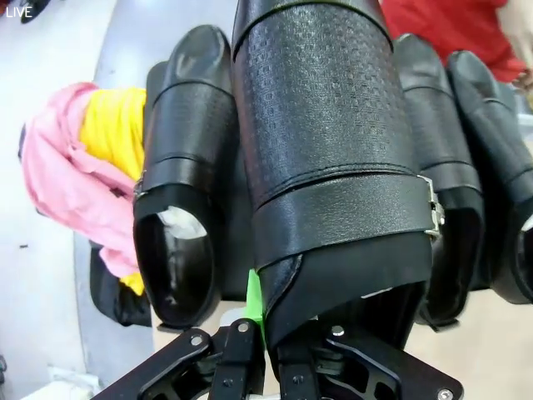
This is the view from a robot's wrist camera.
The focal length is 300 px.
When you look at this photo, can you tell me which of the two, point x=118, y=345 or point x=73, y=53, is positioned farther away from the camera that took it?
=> Point x=73, y=53
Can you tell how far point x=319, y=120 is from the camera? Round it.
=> Roughly 10 centimetres
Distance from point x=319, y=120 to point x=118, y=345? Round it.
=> Roughly 154 centimetres
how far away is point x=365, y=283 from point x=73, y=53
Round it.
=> Roughly 208 centimetres
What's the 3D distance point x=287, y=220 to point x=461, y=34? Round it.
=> Roughly 54 centimetres
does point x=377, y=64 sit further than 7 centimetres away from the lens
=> Yes
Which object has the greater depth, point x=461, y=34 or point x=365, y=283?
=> Point x=461, y=34
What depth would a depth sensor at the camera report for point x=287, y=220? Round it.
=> Roughly 10 centimetres
